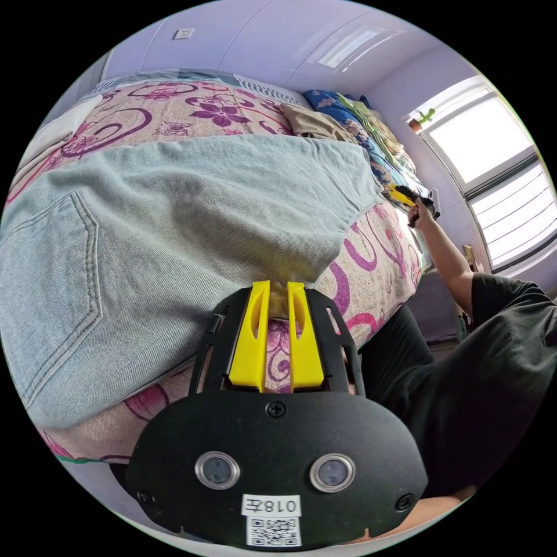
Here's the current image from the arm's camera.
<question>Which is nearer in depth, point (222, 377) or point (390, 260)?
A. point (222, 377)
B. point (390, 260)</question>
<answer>A.</answer>
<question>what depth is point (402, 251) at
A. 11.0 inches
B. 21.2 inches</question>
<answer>B.</answer>
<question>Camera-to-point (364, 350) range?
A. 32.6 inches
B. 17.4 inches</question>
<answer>B.</answer>
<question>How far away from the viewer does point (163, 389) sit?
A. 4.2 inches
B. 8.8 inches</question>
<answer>A.</answer>
